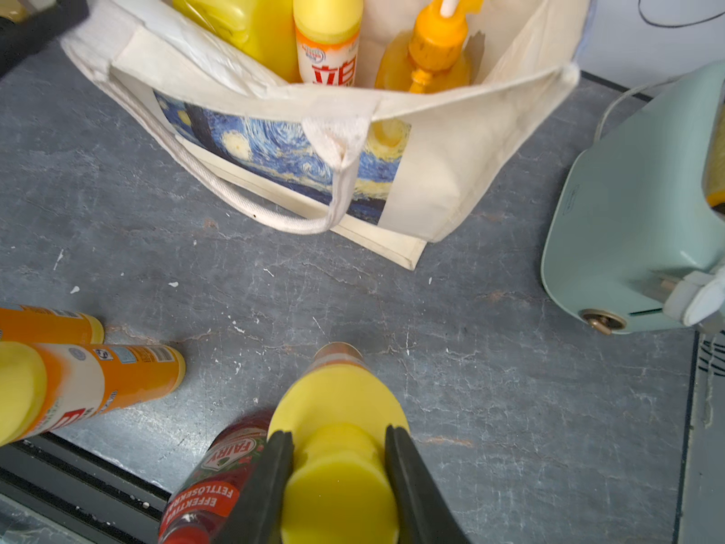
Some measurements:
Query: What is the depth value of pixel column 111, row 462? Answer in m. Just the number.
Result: 0.309
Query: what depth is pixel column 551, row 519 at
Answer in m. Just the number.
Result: 0.357
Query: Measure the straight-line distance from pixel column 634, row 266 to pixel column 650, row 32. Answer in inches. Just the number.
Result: 15.4
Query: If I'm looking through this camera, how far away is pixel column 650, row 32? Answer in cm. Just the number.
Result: 46.3
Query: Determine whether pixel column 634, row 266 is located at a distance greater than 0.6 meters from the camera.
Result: No
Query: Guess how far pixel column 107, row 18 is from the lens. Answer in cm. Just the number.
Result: 17.1
